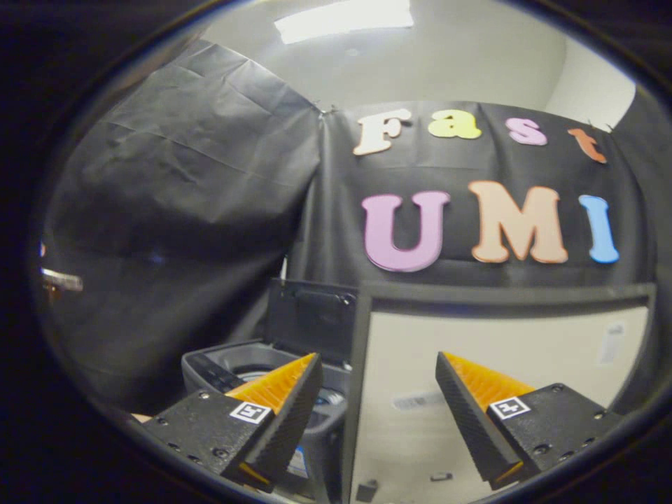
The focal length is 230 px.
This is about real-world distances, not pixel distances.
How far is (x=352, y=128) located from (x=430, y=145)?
1.343ft

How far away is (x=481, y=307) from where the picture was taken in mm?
166

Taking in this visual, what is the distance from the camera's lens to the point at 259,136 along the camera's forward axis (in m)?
0.736

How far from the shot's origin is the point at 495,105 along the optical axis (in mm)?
682

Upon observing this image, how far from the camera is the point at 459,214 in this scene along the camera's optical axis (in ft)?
2.060

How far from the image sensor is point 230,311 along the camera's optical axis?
0.632m

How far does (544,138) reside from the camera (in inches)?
21.15

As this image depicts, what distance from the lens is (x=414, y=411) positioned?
6.31 inches

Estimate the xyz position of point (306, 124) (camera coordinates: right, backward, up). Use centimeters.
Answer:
(-18.2, -95.7, 71.1)

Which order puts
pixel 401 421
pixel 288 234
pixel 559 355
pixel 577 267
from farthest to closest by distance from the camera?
1. pixel 288 234
2. pixel 577 267
3. pixel 401 421
4. pixel 559 355

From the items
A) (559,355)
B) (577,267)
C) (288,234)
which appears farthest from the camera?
(288,234)

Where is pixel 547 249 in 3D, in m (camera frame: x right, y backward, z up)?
(0.624, -0.472, 0.018)

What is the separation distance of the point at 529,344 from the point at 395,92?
6.702ft

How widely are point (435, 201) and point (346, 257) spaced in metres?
0.370

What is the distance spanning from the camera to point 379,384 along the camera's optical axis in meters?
0.186

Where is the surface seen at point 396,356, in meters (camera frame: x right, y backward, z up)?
(0.053, -0.188, -0.113)

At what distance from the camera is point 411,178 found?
29.03 inches

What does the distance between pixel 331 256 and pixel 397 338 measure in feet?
2.067

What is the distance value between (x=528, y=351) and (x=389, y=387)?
0.138m

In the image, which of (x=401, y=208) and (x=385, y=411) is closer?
(x=385, y=411)

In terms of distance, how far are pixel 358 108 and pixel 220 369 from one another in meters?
1.363

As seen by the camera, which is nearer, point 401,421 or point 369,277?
point 401,421

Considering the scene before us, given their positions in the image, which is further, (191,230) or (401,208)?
(401,208)
